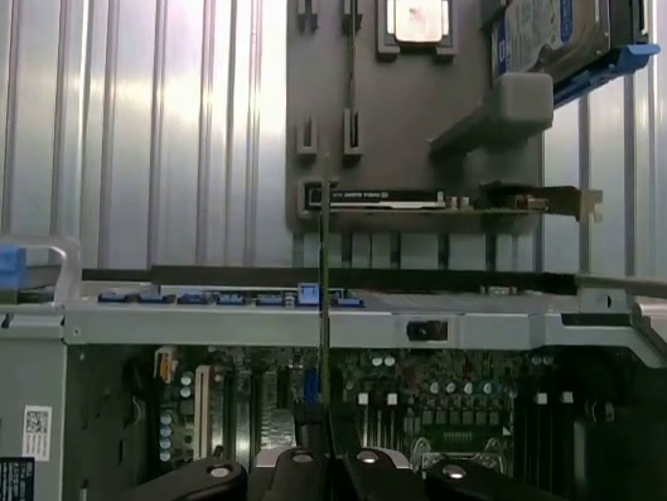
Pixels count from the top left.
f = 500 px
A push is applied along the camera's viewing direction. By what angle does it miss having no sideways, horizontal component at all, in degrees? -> 6°.
